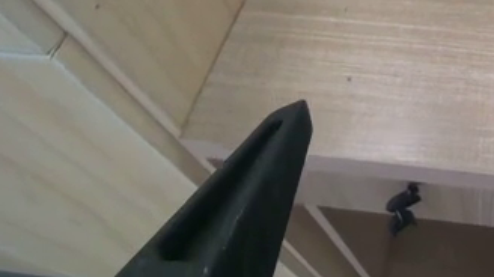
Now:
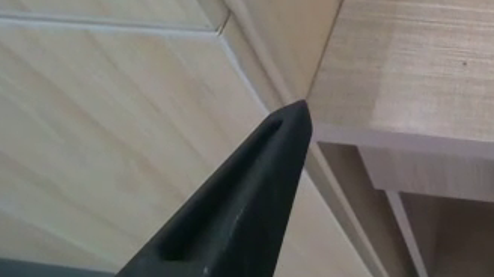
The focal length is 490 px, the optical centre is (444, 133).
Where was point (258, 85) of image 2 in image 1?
[115, 103]
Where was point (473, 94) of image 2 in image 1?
[353, 110]
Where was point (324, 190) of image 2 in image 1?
hidden
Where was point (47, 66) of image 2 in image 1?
out of view
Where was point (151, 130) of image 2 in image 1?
[30, 147]
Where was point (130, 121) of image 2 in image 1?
[6, 138]
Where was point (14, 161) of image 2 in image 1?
out of view
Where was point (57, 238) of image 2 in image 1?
out of view
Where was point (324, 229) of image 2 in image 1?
hidden
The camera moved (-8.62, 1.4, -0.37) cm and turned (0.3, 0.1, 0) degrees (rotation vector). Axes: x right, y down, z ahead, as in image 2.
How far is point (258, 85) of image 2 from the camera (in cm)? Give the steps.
Match in image 1: (115, 103)
Lens distortion: small
Without the rotation = (115, 103) rotated by (-0.3, -0.1, 0) degrees = (114, 106)
Disparity in x = 114 - 258 = -144 px
Pixels from centre = 114 - 444 = -330 px
Depth = (focal length × move right - pixels from centre × move ahead) / disparity = (490 × (-8.62) - (-330) × (-0.37)) / (-144) = (-4223.8 - 122.1) / (-144) = -4345.9 / (-144) = 30.2 cm
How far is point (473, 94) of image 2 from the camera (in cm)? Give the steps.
Match in image 1: (353, 110)
Lens distortion: small
Without the rotation = (353, 110) rotated by (-0.3, -0.1, 0) degrees = (352, 113)
Disparity in x = 352 - 473 = -121 px
Pixels from centre = 352 - 444 = -92 px
Depth = (focal length × move right - pixels from centre × move ahead) / disparity = (490 × (-8.62) - (-92) × (-0.37)) / (-121) = (-4223.8 - 34.04) / (-121) = -4257.84 / (-121) = 35.2 cm
